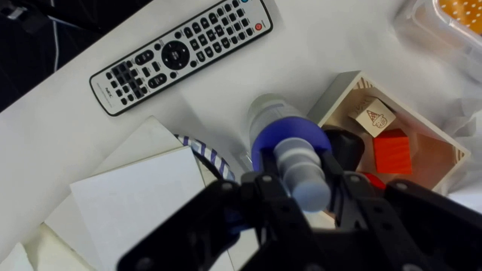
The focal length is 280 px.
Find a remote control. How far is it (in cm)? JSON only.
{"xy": [182, 57], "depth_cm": 29.3}
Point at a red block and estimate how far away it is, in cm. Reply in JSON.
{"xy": [392, 152], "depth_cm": 29.3}
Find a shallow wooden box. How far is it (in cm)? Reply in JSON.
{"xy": [334, 96], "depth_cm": 27.9}
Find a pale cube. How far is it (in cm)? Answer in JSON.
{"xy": [374, 116], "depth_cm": 29.5}
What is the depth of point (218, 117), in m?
0.321
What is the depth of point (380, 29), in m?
0.306
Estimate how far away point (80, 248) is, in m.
0.315
